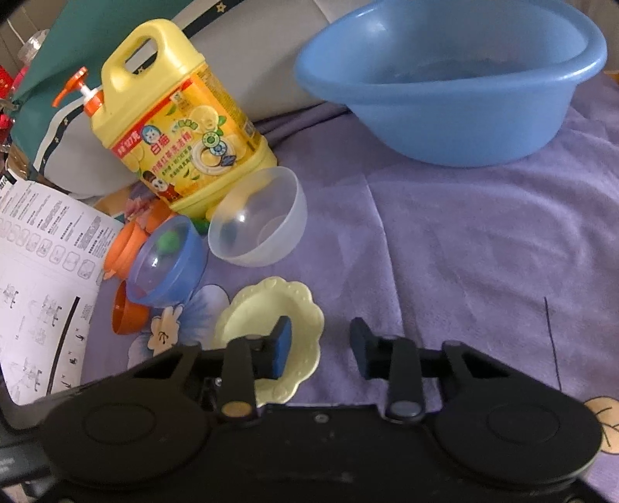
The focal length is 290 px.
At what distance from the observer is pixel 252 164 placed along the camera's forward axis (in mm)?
286

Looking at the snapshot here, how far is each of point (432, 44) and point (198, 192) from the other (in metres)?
0.333

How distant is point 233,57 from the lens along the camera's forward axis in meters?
0.306

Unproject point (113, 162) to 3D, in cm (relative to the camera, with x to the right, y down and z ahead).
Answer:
(-36.4, -16.5, 39.3)

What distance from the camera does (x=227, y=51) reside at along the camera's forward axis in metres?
0.301

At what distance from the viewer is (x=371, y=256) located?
196 millimetres

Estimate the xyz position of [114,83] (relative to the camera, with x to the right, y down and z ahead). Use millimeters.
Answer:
(-209, -176, 197)

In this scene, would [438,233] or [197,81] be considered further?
[197,81]

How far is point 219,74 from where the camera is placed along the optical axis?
0.321 meters

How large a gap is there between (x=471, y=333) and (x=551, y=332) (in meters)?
0.048

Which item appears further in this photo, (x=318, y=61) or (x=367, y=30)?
(x=367, y=30)

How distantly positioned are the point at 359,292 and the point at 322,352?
0.046 meters

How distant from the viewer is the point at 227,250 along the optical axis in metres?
0.232

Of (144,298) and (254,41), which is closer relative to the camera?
(144,298)

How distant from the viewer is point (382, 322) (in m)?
0.168

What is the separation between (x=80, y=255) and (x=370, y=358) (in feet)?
2.082

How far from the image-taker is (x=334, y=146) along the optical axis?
28.7 cm
